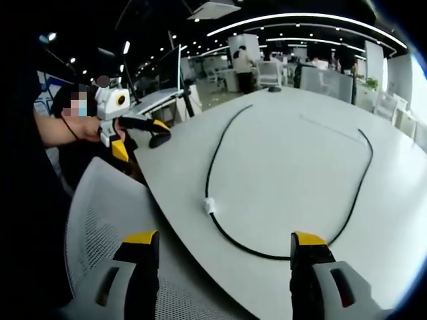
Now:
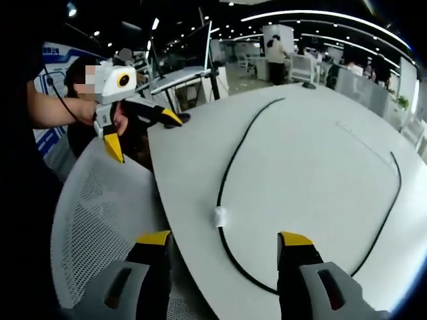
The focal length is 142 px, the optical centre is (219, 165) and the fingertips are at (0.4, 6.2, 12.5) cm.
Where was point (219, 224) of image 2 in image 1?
[210, 210]
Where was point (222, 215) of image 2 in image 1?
[211, 204]
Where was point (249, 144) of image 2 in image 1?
[226, 147]
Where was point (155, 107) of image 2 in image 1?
[147, 120]
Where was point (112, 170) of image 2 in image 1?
[112, 183]
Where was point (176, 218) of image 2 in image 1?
[172, 211]
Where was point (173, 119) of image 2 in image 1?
[163, 127]
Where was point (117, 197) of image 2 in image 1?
[119, 204]
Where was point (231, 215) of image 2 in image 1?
[219, 202]
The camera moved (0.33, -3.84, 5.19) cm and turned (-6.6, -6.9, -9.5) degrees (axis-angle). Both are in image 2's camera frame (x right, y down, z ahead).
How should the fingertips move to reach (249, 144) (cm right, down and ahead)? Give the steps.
In image 1: (226, 147)
Lens distortion: small
Corrected for the turn = (226, 147) rotated by (6.6, 6.9, 9.5) degrees = (248, 133)
Disparity in y = 133 - 144 = -11 px
Pixels from centre = 133 - 165 = -32 px
Depth = (focal length · move down - pixels from centre · move ahead) / disparity = (142 · (-3.84) - (-32) · 5.19) / (-11) = (-545.28 - (-166.08)) / (-11) = -379.2 / (-11) = 34.5 cm
Right of the camera ≈ 7.3 cm
Down from the camera ≈ -5.3 cm
From the fingertips = (right, down, depth) - fingertips = (7.3, -5.3, 34.5) - (0.4, 6.2, 12.5) = (6.9, -11.5, 22.0) cm
Is that point where the fingertips would close? no
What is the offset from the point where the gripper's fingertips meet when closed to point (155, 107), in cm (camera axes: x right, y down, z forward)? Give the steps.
In image 1: (147, 120)
Lens distortion: too large to triangulate
Depth by eye ≈ 22.7 cm
Right of the camera ≈ -11.9 cm
Down from the camera ≈ -10.7 cm
From the fingertips = (right, down, depth) - fingertips = (-11.9, -10.7, 22.7) - (0.4, 6.2, 12.5) = (-12.3, -16.9, 10.2) cm
Is that point where the fingertips would close? no
